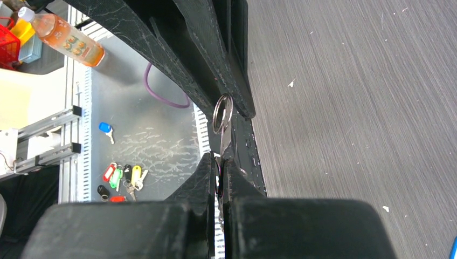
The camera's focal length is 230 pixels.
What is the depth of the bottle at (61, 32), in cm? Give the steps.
Actual size ≈ 7.7 cm
Endpoints: (52, 48), (68, 23)
Size in pixels = √((68 - 52)² + (48 - 23)²) = 30 px
Depth = focal length × actual size / size in pixels = 230 × 7.7 / 30 = 59.0 cm
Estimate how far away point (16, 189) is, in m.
0.779
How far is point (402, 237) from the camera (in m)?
0.364
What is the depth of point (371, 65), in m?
0.435
